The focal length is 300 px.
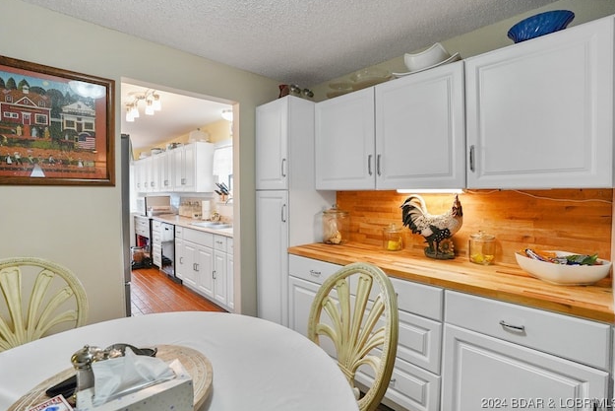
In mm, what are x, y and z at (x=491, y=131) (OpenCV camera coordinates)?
(986, -395, 1596)

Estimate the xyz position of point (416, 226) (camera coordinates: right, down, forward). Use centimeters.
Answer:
(74, 14, 202)

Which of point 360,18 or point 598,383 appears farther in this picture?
point 360,18

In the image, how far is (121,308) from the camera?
2008 mm

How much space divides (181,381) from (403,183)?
1690 millimetres

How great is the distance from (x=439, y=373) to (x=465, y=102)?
1.48 m

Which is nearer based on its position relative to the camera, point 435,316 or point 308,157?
point 435,316

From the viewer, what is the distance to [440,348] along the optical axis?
1.55 m

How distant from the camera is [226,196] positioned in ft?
14.7

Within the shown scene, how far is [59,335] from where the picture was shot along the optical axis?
1109mm

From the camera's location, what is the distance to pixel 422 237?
7.25 ft

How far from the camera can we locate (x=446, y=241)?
6.65 feet

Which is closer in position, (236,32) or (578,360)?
(578,360)

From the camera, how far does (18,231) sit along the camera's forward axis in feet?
5.37

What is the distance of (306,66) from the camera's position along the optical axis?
8.27ft

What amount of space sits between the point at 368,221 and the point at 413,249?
466 mm

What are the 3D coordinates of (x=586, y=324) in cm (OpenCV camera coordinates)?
(109, 46, 116)

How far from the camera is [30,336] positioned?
1.25m

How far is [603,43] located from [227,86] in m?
2.31

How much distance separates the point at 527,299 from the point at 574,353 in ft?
0.77

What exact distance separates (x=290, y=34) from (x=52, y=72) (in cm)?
143

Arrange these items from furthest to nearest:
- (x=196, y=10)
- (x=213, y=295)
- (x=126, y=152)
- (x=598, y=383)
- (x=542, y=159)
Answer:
(x=213, y=295) > (x=126, y=152) > (x=196, y=10) > (x=542, y=159) > (x=598, y=383)

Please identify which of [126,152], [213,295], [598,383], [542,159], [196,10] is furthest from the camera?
[213,295]
